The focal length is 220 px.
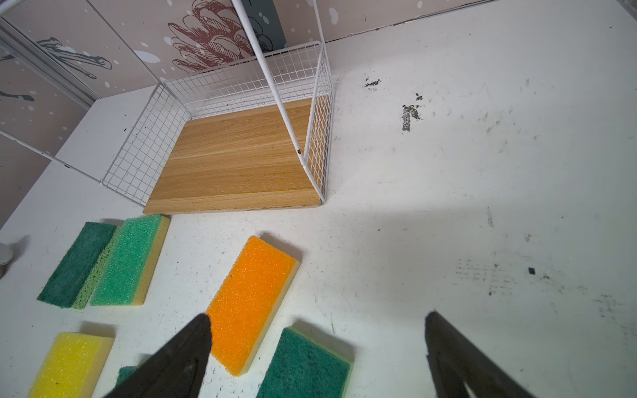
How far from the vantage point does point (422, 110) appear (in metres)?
0.317

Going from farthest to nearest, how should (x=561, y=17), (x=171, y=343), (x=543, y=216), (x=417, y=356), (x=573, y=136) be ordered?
(x=561, y=17), (x=573, y=136), (x=543, y=216), (x=417, y=356), (x=171, y=343)

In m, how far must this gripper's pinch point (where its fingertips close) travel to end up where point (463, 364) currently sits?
0.053

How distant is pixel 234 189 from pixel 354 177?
172mm

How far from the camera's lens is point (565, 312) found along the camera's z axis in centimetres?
18.5

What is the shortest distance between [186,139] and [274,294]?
12.93 inches

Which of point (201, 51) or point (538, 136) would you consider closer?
point (538, 136)

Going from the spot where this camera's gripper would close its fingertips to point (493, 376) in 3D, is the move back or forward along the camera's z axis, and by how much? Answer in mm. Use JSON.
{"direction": "back", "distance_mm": 33}

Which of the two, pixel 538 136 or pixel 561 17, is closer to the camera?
pixel 538 136

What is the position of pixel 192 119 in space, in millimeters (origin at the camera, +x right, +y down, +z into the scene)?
(-259, -146, 462)

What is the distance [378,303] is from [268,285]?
0.382ft

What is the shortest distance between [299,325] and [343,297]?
0.178 ft

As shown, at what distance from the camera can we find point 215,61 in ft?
1.829

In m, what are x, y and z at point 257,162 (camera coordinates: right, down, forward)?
(-0.090, -0.047, 0.338)

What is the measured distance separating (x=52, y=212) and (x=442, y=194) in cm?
70.6

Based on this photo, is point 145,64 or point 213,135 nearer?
point 213,135

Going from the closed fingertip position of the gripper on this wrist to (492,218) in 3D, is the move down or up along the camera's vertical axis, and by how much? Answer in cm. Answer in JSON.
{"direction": "up", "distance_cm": 2.9}

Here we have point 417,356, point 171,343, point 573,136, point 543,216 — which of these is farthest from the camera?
point 573,136

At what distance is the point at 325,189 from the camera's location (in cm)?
30.0

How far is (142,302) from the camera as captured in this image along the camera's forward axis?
0.296 metres

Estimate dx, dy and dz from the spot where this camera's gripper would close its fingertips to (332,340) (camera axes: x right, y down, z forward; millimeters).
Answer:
(16, 85, 128)

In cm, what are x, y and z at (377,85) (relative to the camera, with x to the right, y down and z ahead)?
(9.7, -16.8, 36.4)

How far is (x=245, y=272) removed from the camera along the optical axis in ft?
0.849

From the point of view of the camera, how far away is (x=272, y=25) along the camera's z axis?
19.01 inches

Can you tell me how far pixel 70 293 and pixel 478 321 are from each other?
0.498 metres

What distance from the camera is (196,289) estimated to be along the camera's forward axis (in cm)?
28.6

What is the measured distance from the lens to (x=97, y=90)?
0.659m
